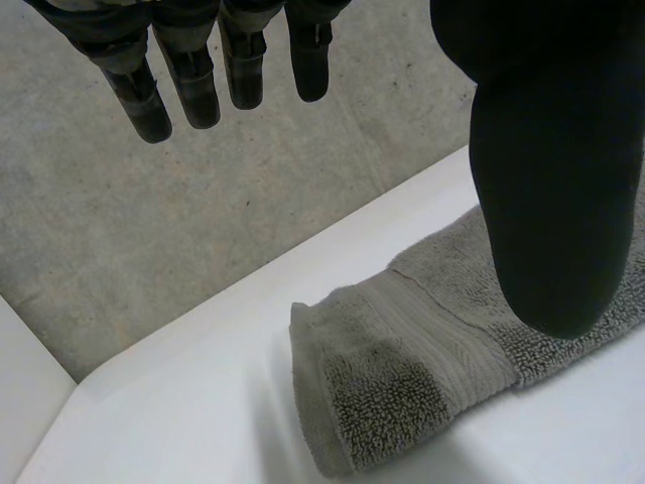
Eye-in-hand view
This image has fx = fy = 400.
> What's the straight distance from pixel (92, 422) over to pixel (37, 295) in inches?
9.5
> How far away does pixel (92, 422) sit from the point where this was shot in inches?
16.9
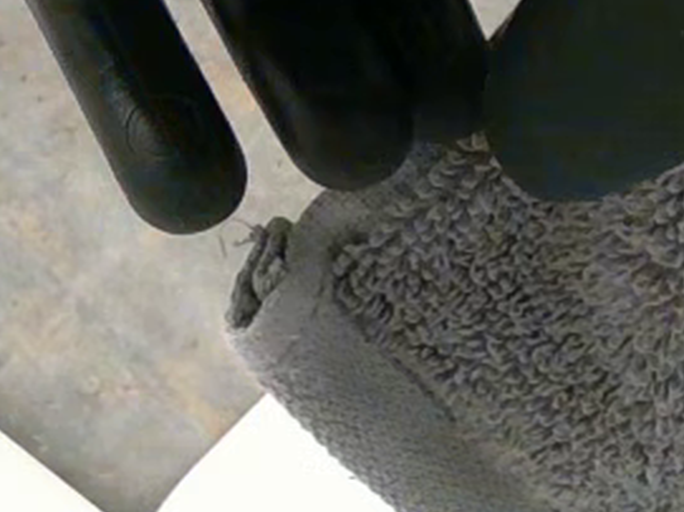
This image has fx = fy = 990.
> What's the straight distance from pixel (137, 488) over to pixel (132, 392) in inches?
2.6
> How far away does pixel (69, 238) sit from the point where this was shot in inches?
25.1
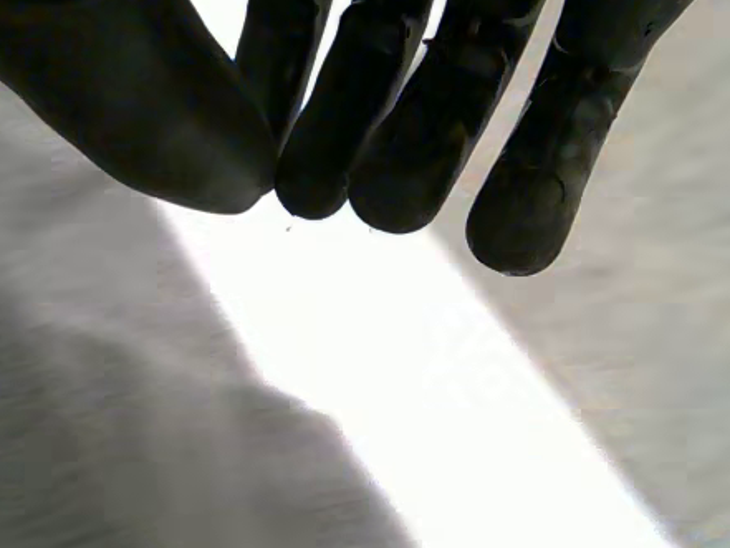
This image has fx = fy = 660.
> What's the straight distance from pixel (671, 38) over to pixel (719, 5) in inches?
1.7
> How far away does pixel (712, 158) sit from the point where this was shot in inches?
22.4
